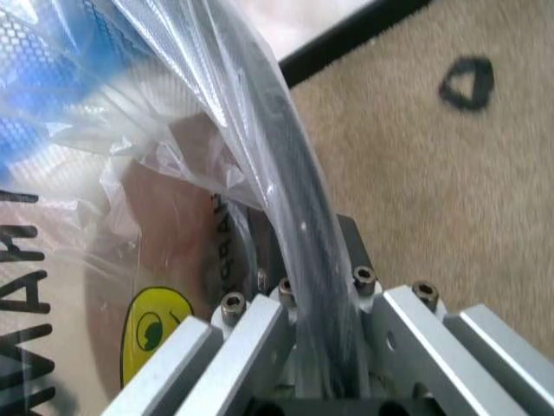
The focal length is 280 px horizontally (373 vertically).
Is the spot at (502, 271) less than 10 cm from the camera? no
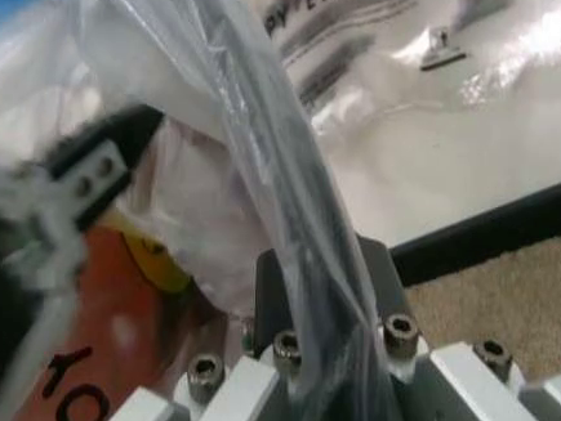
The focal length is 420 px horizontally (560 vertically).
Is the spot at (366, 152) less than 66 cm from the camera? yes
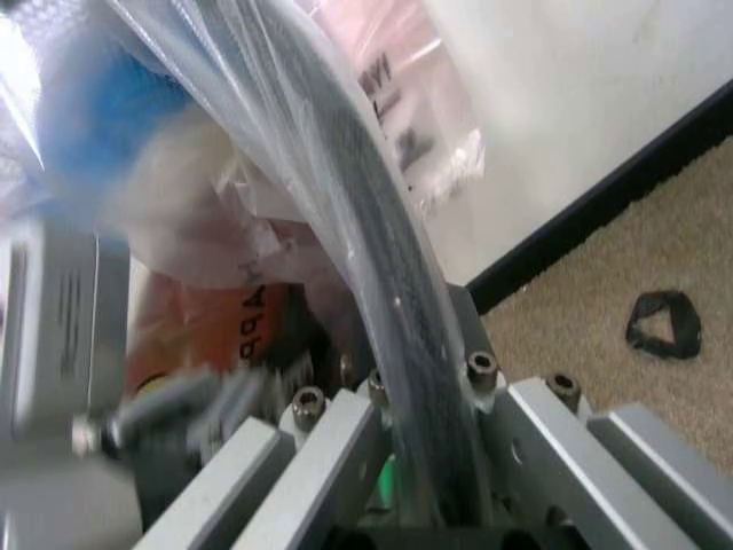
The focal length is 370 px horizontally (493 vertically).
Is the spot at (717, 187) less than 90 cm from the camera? yes
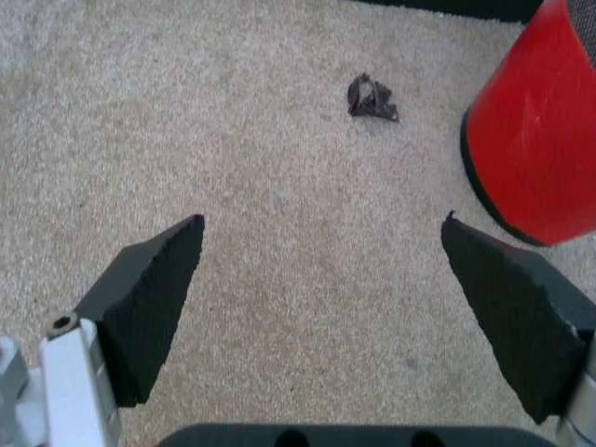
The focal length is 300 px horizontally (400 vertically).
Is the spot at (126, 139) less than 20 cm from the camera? no
